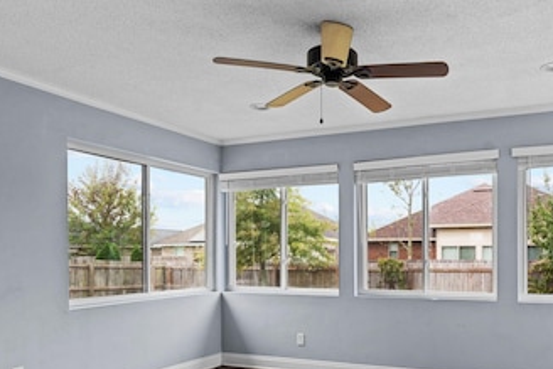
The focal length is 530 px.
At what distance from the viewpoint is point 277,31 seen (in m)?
3.20

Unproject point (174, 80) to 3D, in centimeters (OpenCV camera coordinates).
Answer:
(-71, -74, 418)

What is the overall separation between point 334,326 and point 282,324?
61cm

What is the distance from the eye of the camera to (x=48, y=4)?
10.1 feet

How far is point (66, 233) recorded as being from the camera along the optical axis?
14.6ft

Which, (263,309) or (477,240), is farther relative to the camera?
(263,309)

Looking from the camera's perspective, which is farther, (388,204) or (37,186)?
(388,204)

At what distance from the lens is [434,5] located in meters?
2.77

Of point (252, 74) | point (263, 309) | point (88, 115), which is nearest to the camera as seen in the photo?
point (252, 74)

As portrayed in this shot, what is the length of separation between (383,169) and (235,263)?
2069mm

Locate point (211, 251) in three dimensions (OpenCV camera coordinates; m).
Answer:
(-0.69, 0.77, 6.03)

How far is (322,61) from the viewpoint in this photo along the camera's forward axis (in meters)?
2.94

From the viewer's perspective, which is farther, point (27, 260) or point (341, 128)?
point (341, 128)

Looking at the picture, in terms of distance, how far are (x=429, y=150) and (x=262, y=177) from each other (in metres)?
1.88

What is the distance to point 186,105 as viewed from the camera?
190 inches

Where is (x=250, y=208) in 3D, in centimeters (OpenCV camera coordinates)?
(-26, 28, 605)

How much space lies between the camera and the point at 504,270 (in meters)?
4.35

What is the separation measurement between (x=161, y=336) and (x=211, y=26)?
3129mm

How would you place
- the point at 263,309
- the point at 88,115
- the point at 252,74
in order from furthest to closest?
the point at 263,309, the point at 88,115, the point at 252,74

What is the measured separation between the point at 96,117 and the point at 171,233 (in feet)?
4.36

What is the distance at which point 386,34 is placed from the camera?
3137mm

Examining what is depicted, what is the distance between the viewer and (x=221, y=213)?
611cm

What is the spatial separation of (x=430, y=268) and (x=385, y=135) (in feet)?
4.52
